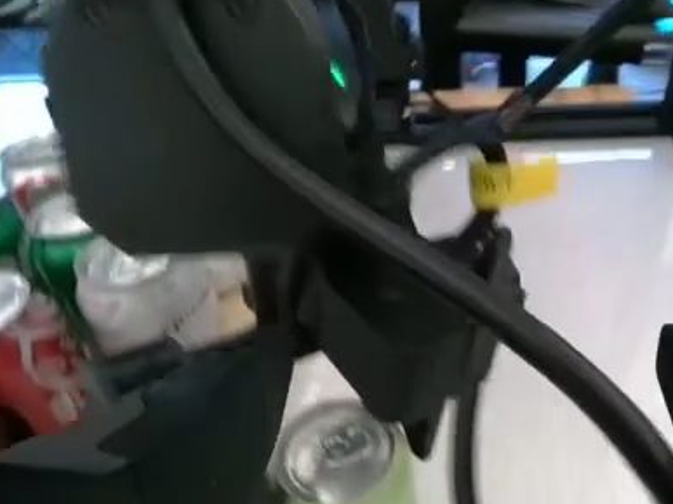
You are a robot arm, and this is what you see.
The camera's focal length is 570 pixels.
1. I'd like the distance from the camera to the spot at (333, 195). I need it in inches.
3.9
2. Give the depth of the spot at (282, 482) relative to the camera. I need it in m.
0.239
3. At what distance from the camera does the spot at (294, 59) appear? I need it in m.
0.110
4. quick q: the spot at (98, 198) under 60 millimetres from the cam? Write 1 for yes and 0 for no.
0
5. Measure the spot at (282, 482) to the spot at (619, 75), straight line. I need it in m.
0.831
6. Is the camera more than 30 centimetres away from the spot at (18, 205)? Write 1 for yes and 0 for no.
1
